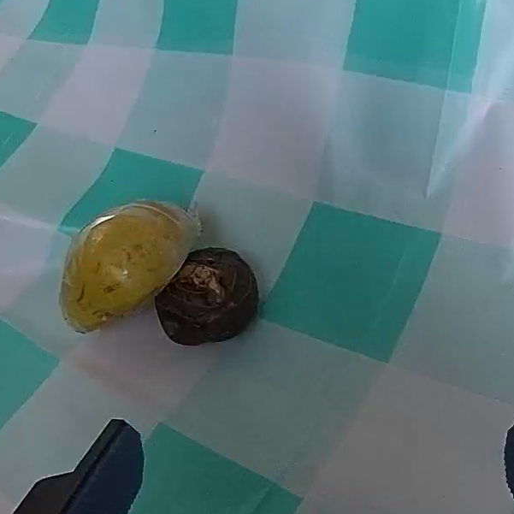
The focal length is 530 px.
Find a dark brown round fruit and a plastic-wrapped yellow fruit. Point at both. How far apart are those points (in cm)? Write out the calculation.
Dark brown round fruit: pixel (209, 302), depth ≈ 18.5 cm
Plastic-wrapped yellow fruit: pixel (133, 248), depth ≈ 17.8 cm
Offset across the image ≈ 3.3 cm
Depth offset = 18.5 − 17.8 = 0.7 cm
Straight-line distance = √(offset across the image² + depth offset²) = √(3.3² + 0.7²) = 3.4 cm
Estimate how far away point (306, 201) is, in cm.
22.6
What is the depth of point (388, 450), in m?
0.159
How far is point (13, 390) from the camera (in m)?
0.186
